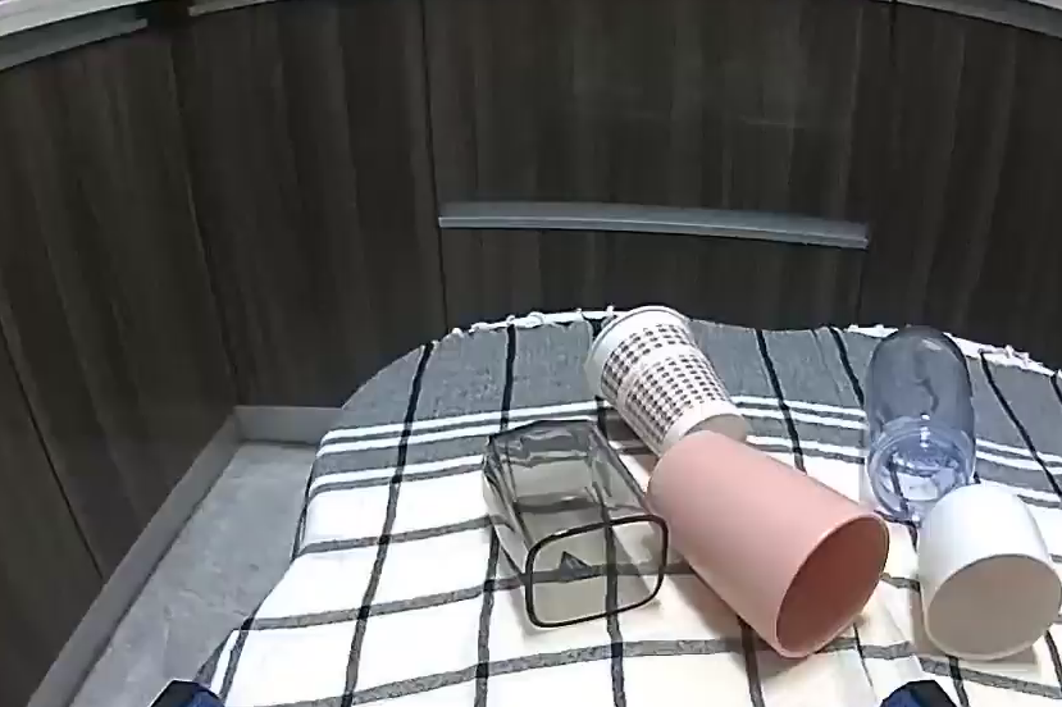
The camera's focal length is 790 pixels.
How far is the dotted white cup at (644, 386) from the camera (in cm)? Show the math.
Real span ~ 6.2 cm
Edge pixels: (611, 405), (704, 353)
Span in pixels = sqrt((704 - 611)**2 + (405 - 353)**2) = 107 px
Distance from the camera = focal length * real span / span in pixels = 790 * 6.2 / 107 = 45.8 cm
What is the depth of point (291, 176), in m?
1.027
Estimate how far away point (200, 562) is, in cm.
109.7
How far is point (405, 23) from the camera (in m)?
0.885
